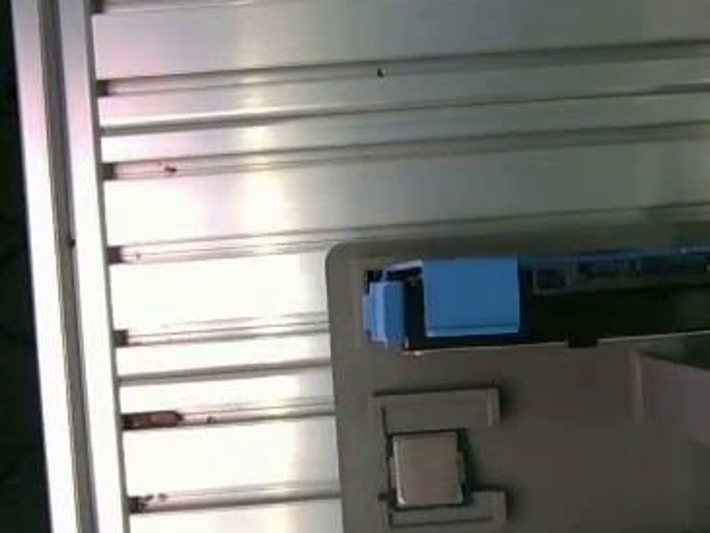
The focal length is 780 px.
Tell me the distance between the camera and the spot at pixel (502, 71).
=> That's 37.2 centimeters.
The processor chip at (425, 473) and the spot at pixel (693, 508): distance?
=> Looks like 13.1 centimeters.
i need the depth for the processor chip at (425, 473)
=> Somewhere near 35.0 centimeters.
What is the depth value of the spot at pixel (693, 508)?
=> It's 35.7 centimeters away.
Any idea how far the spot at pixel (63, 2) is from the spot at pixel (41, 185)?
=> approx 8.8 centimeters
Tell me if the spot at pixel (35, 35) is farther away than the spot at pixel (440, 286). True or false?
=> true
